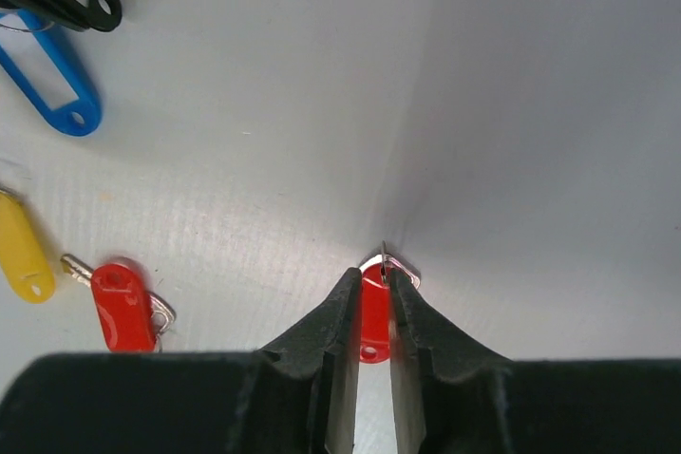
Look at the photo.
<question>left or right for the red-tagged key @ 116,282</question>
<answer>left</answer>
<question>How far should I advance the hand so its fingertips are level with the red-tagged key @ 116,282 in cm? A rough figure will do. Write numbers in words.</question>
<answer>one centimetre</answer>
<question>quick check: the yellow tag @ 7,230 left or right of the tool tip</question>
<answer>left</answer>
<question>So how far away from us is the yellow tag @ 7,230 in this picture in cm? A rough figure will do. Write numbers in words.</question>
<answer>sixteen centimetres</answer>
